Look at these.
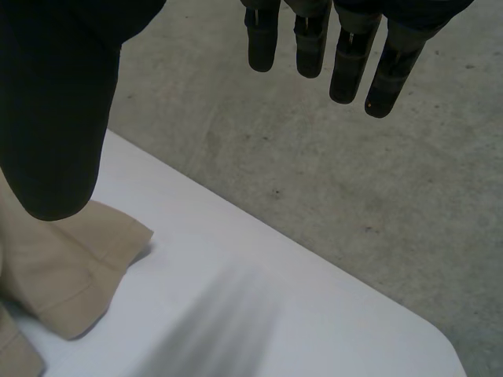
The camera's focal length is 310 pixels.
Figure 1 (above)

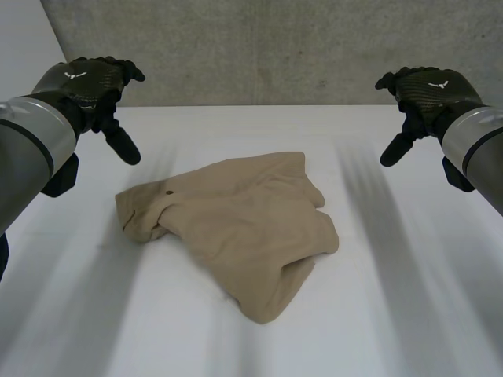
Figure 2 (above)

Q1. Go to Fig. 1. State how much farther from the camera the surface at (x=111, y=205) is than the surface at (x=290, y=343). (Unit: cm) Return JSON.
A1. {"value_cm": 9.7}

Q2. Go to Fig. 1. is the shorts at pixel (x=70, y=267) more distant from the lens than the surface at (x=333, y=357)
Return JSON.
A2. {"value": false}

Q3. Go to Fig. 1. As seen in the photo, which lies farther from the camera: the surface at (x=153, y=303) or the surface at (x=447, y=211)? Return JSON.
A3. {"value": "surface at (x=447, y=211)"}

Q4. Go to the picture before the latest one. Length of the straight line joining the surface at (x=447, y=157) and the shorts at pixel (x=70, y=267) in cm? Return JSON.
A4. {"value_cm": 61.8}

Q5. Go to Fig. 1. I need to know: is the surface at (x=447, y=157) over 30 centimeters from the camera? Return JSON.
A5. {"value": true}

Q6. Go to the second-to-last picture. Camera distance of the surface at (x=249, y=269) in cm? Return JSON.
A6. {"value_cm": 51.0}

